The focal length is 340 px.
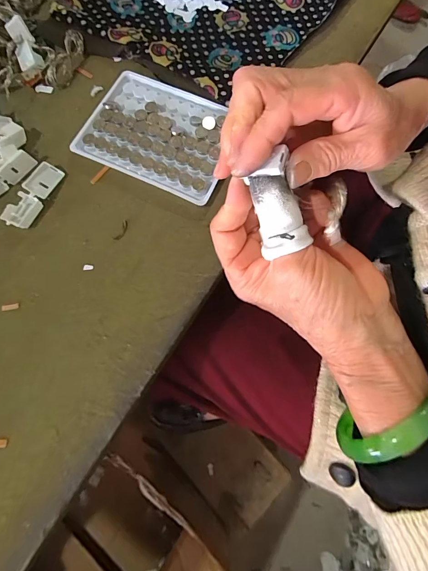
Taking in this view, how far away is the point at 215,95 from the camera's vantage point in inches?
10.68

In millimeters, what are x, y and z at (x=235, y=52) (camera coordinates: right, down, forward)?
(21, -228, 281)

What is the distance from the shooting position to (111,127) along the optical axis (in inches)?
10.90

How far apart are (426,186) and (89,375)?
0.856 feet

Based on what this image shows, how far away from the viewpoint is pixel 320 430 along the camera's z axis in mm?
302

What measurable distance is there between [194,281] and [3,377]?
0.141 metres

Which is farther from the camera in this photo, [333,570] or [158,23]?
[333,570]

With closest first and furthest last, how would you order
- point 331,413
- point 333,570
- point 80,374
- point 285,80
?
point 285,80
point 80,374
point 331,413
point 333,570

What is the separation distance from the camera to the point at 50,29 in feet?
0.962

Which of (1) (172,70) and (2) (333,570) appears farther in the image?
(2) (333,570)

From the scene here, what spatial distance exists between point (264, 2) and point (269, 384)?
1.203 ft

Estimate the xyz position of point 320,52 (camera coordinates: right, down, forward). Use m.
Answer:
(0.106, -0.233, 0.282)

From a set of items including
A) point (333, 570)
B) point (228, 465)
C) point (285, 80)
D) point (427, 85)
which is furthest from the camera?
point (333, 570)

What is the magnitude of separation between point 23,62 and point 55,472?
1.058 ft

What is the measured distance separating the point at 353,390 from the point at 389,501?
6.0 centimetres

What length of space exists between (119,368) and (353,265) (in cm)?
17.4

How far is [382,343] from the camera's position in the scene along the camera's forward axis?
20.1 cm

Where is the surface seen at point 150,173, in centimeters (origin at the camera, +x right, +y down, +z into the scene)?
(-5.3, -9.9, 27.6)

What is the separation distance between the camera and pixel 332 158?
0.176 metres

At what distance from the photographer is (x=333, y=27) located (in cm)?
28.3

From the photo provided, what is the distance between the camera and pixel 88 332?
270mm

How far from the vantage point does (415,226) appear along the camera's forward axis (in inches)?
8.38

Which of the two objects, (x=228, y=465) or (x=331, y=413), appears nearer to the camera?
(x=331, y=413)
